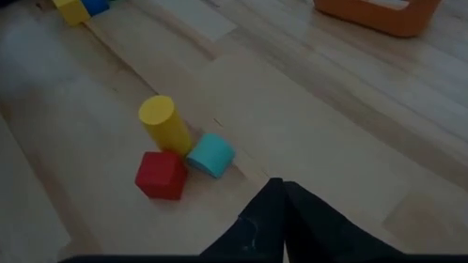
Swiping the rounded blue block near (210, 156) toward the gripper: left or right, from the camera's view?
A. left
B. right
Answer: B. right
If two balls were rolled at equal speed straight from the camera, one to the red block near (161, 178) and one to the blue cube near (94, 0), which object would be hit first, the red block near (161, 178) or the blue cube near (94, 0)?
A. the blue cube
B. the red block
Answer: B. the red block
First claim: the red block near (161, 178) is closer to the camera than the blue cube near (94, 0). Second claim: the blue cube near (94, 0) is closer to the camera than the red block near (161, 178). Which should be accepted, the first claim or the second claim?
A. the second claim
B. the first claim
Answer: B. the first claim
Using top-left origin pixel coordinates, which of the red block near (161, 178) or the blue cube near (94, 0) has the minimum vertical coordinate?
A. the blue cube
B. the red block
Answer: A. the blue cube
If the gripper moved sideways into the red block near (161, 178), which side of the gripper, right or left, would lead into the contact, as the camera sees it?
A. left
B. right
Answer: A. left
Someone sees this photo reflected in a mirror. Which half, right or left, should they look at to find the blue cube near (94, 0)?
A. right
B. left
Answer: A. right
